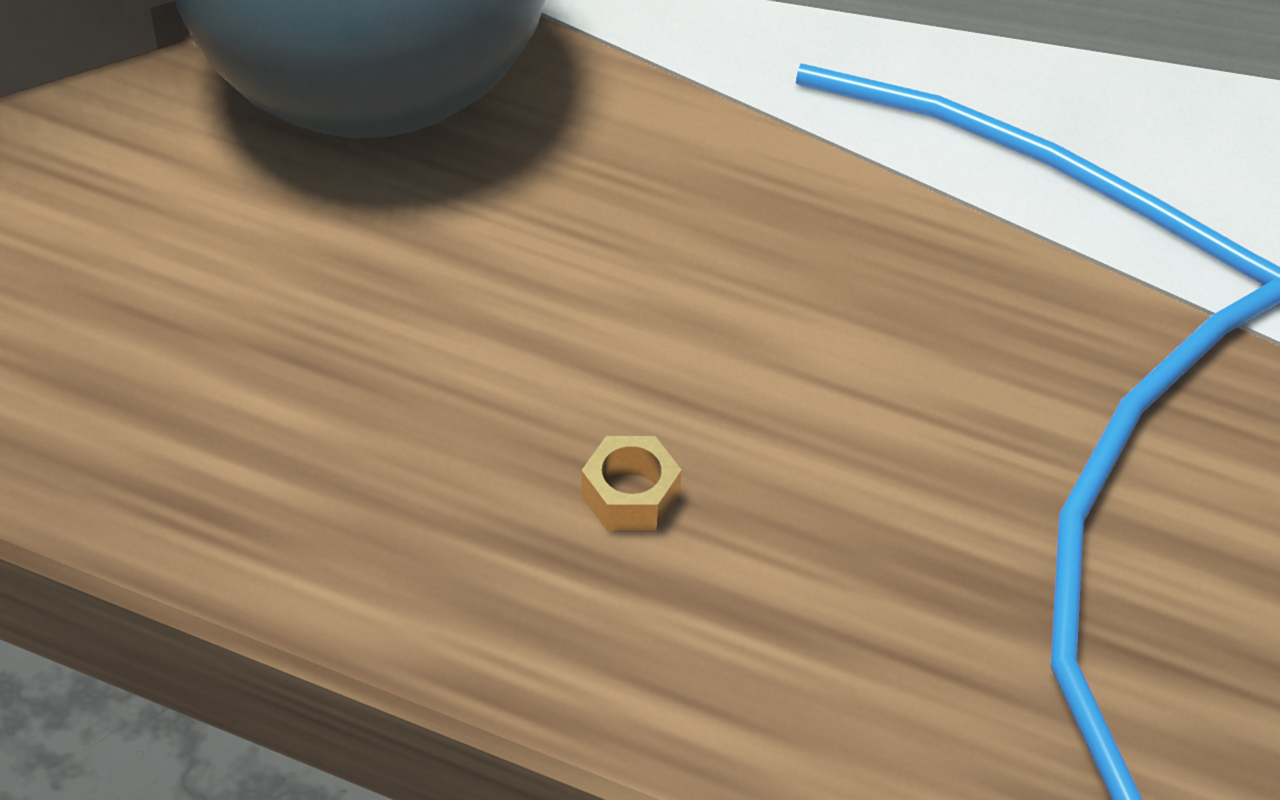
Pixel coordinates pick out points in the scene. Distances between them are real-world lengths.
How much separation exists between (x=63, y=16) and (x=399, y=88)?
2.72 inches

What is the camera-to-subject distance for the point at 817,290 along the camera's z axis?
36.7 cm

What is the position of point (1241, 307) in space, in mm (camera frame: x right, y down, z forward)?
(96, -15, 360)

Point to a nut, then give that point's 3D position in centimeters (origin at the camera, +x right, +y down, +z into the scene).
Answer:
(637,462), at (0.0, 0.9, 33.9)

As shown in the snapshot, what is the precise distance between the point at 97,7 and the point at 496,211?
0.078 m

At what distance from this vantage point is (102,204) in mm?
374

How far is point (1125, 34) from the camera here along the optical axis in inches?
15.74

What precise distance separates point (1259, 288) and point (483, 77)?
0.130 m

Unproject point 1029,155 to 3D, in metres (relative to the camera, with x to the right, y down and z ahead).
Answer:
(0.067, -0.042, 0.385)

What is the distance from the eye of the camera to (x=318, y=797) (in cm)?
111.2

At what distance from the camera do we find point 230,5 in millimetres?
347

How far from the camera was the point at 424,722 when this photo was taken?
315mm

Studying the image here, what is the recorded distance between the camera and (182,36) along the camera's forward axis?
39.8 centimetres

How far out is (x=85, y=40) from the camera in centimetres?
38.9

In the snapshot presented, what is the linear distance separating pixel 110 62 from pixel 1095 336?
17.6cm

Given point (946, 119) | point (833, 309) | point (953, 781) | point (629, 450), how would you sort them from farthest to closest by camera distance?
point (946, 119), point (833, 309), point (629, 450), point (953, 781)

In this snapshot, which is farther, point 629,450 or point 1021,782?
point 629,450

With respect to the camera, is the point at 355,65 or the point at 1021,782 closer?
the point at 1021,782
